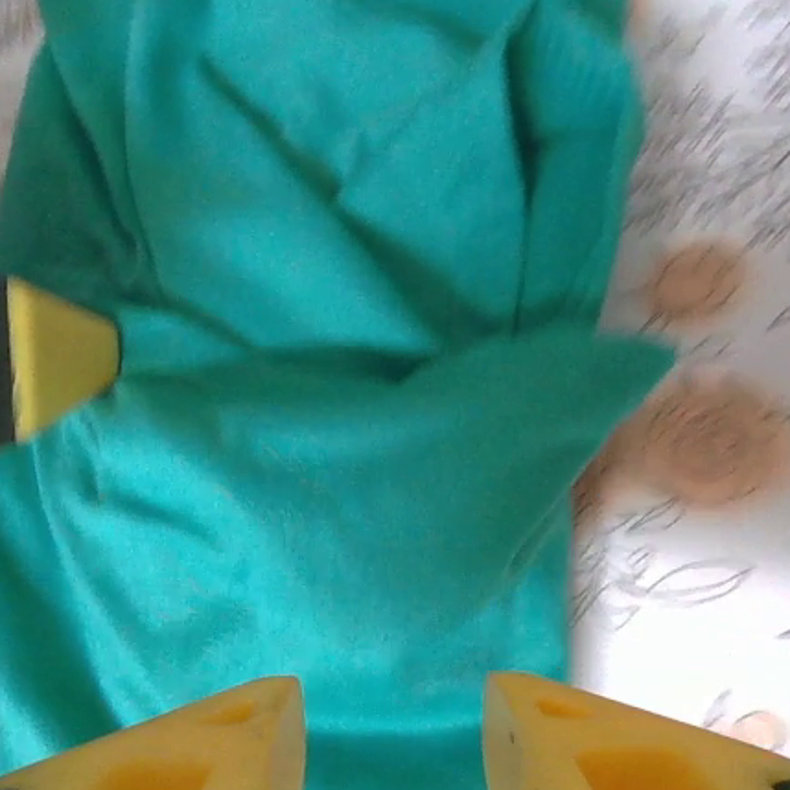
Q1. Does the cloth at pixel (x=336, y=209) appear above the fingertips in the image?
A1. yes

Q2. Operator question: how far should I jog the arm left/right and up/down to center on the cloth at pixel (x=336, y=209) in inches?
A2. 0.5 left and 1.8 up

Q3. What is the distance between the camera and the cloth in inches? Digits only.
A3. 7.5

